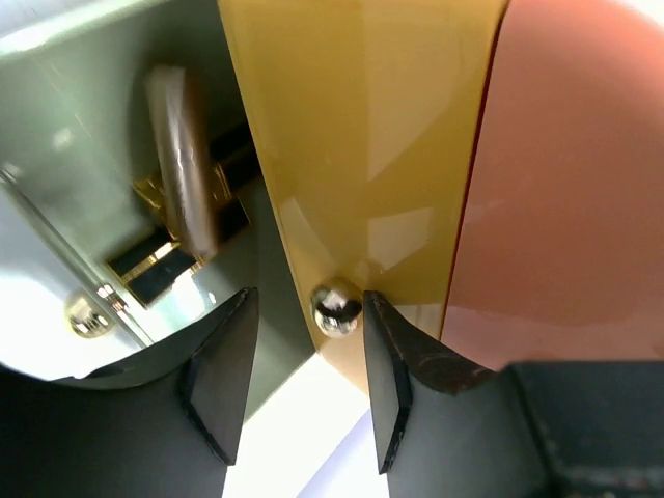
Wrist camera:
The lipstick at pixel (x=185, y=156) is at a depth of 17.3 cm.
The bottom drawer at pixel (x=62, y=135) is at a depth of 18.1 cm.
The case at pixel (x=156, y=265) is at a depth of 20.2 cm.
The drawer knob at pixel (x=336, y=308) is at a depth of 15.0 cm.
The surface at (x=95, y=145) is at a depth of 19.2 cm.
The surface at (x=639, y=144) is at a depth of 6.1 cm.
